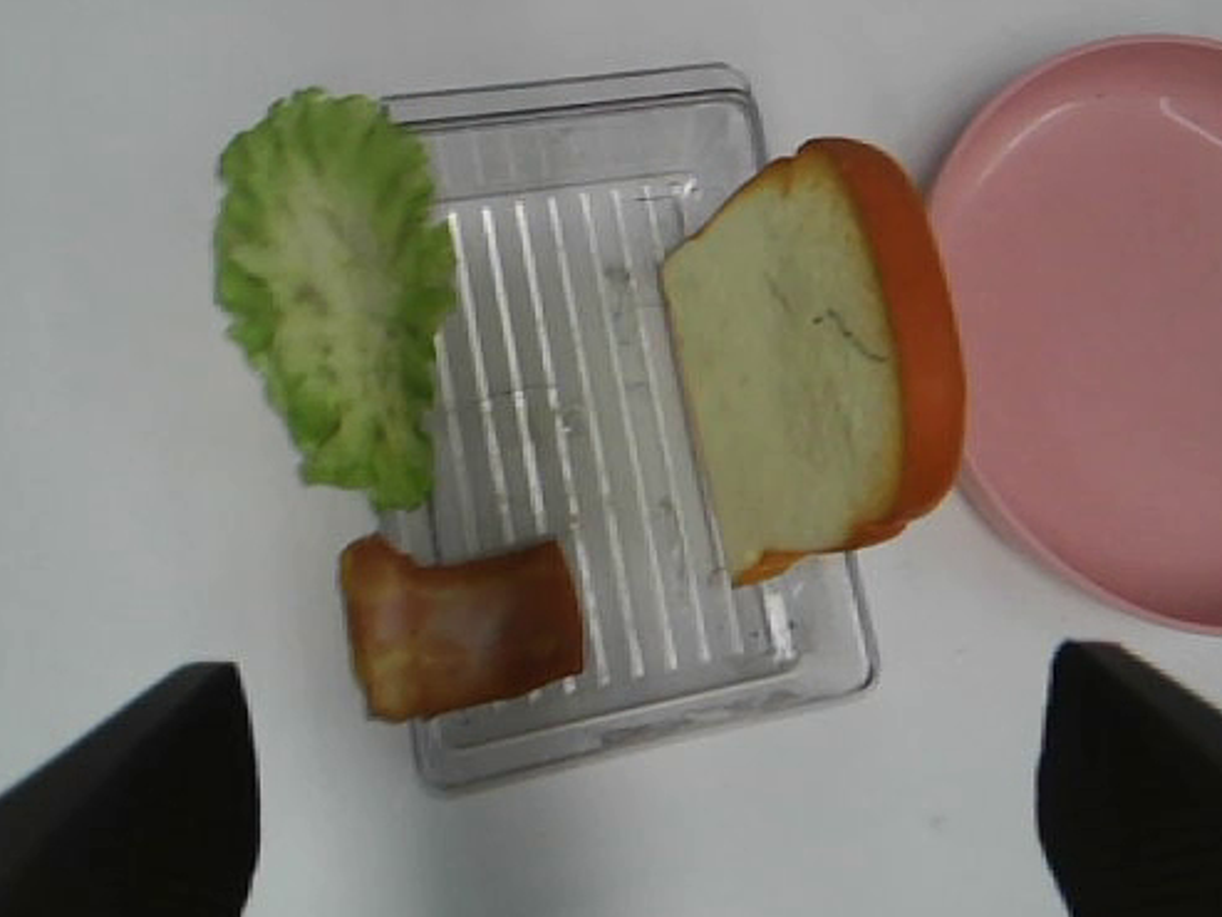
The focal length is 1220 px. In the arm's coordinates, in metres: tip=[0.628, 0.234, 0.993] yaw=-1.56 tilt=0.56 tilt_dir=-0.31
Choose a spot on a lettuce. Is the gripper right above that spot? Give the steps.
Lettuce: at (333, 261)
Going straight down, the gripper lands at: (455, 657)
Offset right in the picture ~ -0.039 m
Offset up in the picture ~ 0.104 m
Picture right, in the arm's axes = (cos(yaw), sin(yaw)) = (cos(-1.56), sin(-1.56)) = (0.011, -1.000)
Picture up, in the arm's axes = (-sin(yaw), cos(yaw)) = (1.000, 0.011)
Move = offset right * picture right + offset up * picture up = -0.039 * (0.011, -1.000) + 0.104 * (1.000, 0.011) = (0.104, 0.040) m
Target = tip + move = (0.628, 0.234) + (0.104, 0.040) = (0.732, 0.274) m
Distance to move = sqrt(0.104**2 + 0.040**2) = 0.111 m
Lined up (within 0.02 m)? 0.111 >= 0.02, so no
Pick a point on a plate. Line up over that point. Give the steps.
Plate: at (1193, 249)
Going straight down, the gripper lands at: (455, 657)
Offset right in the picture ~ 0.263 m
Offset up in the picture ~ 0.148 m
Picture right, in the arm's axes = (cos(yaw), sin(yaw)) = (cos(-1.56), sin(-1.56)) = (0.011, -1.000)
Picture up, in the arm's axes = (-sin(yaw), cos(yaw)) = (1.000, 0.011)
Move = offset right * picture right + offset up * picture up = 0.263 * (0.011, -1.000) + 0.148 * (1.000, 0.011) = (0.151, -0.261) m
Target = tip + move = (0.628, 0.234) + (0.151, -0.261) = (0.779, -0.027) m
Distance to move = sqrt(0.151**2 + (-0.261)**2) = 0.302 m
Lined up to begin with (within 0.02 m)? 0.302 >= 0.02, so no
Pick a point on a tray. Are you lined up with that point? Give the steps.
Tray: at (576, 179)
Going straight down, the gripper lands at: (455, 657)
Offset right in the picture ~ 0.036 m
Offset up in the picture ~ 0.158 m
Picture right, in the arm's axes = (cos(yaw), sin(yaw)) = (cos(-1.56), sin(-1.56)) = (0.011, -1.000)
Picture up, in the arm's axes = (-sin(yaw), cos(yaw)) = (1.000, 0.011)
Move = offset right * picture right + offset up * picture up = 0.036 * (0.011, -1.000) + 0.158 * (1.000, 0.011) = (0.158, -0.034) m
Target = tip + move = (0.628, 0.234) + (0.158, -0.034) = (0.786, 0.200) m
Distance to move = sqrt(0.158**2 + (-0.034)**2) = 0.162 m
Lined up (within 0.02 m)? 0.162 >= 0.02, so no
